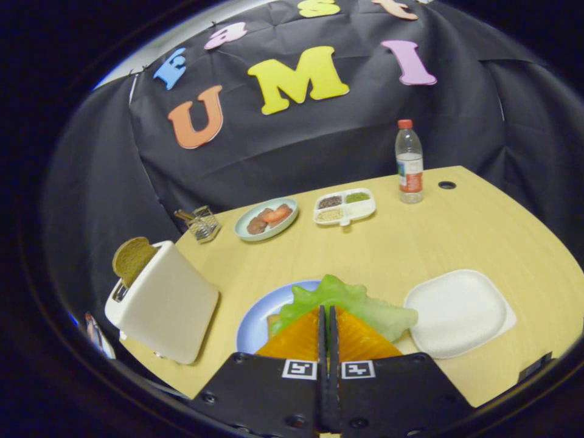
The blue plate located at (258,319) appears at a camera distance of 10 inches.
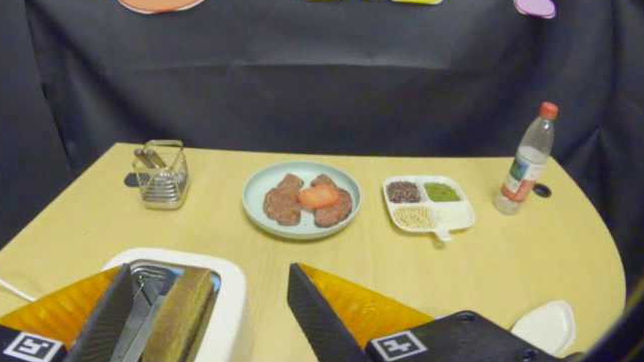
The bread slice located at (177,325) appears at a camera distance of 6 inches.
